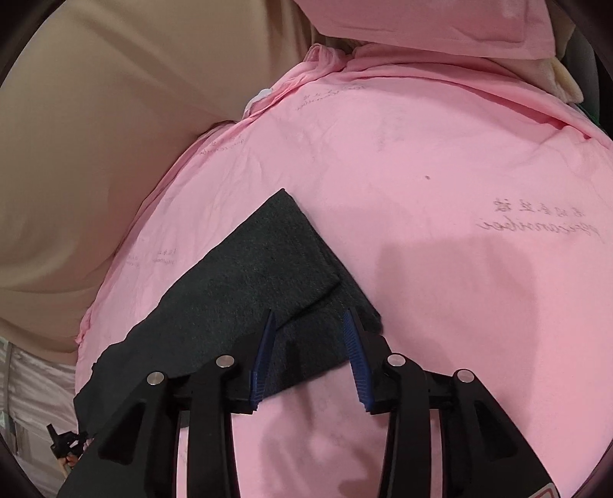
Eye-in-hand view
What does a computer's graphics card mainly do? It processes and renders images for display on a screen.
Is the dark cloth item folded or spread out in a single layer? Folded over
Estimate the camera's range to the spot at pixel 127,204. Around 39.7 centimetres
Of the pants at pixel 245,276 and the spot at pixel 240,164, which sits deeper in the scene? The spot at pixel 240,164
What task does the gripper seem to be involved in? It seems to be folding or handling a dark piece of clothing laid on a pink cloth.
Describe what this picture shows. A wrist-camera view shows black gripper fingers with blue tips over a dark folded garment on a pink sheet, with a beige cushioned surface on the left and another gripper partly visible at the lower left.
